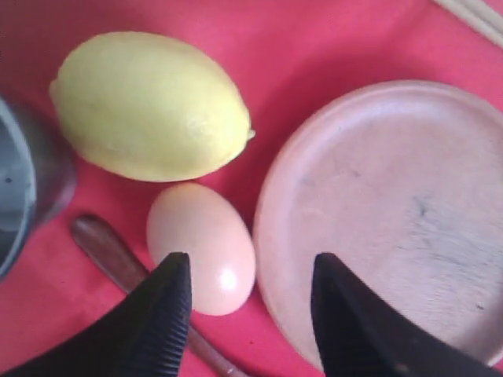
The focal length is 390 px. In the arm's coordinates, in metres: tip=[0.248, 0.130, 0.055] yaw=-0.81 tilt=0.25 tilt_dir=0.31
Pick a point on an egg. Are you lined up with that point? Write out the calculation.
Egg: pixel (203, 247)
Where the gripper would land: (243, 247)
Error right in the picture ≈ -0.015 m
Error up in the picture ≈ 0.002 m
Picture right, in the arm's axes = (cos(yaw), sin(yaw)) = (cos(-0.81), sin(-0.81)) = (0.689, -0.724)
Picture up, in the arm's axes = (-sin(yaw), cos(yaw)) = (0.724, 0.689)
Move = error right × picture right + error up × picture up = -0.015 × (0.689, -0.724) + 0.002 × (0.724, 0.689) = (-0.009, 0.012) m
Target = tip + move = (0.248, 0.130) + (-0.009, 0.012) = (0.239, 0.142) m
Length of the move = √((-0.009)² + 0.012²) = 0.015 m
Lined up (within 0.02 m)? 0.015 < 0.02, so yes
